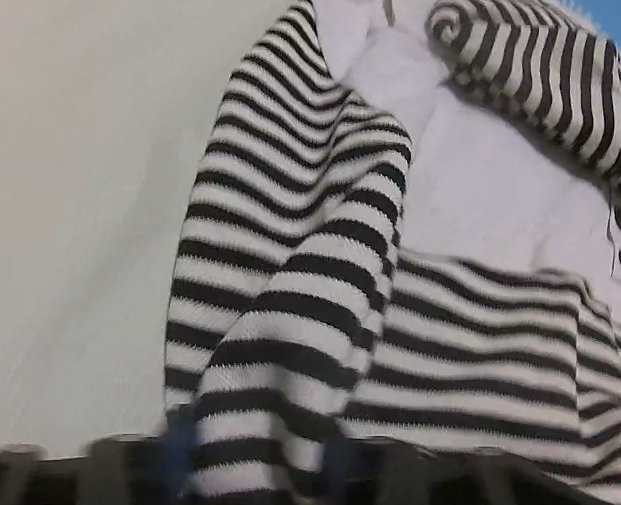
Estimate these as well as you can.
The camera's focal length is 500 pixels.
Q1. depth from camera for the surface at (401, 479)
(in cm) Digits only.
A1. 8.2

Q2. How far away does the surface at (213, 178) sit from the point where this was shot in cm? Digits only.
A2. 19.1

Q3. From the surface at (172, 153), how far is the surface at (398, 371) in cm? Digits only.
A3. 12.2

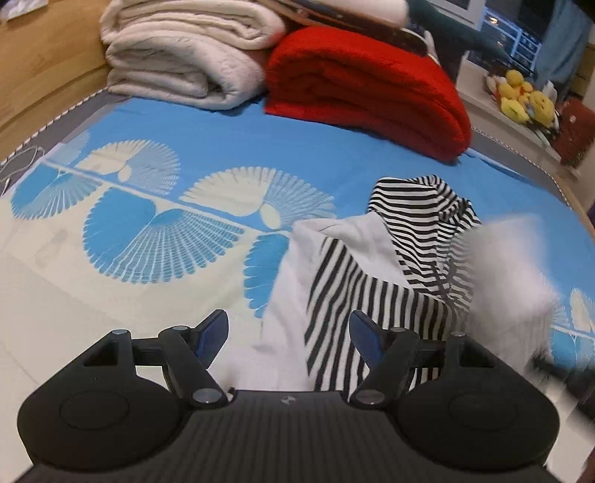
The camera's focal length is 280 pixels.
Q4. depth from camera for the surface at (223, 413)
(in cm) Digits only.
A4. 5.3

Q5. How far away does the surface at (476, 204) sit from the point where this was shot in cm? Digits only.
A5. 55.3

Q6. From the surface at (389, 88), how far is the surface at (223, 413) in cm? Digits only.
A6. 66.5

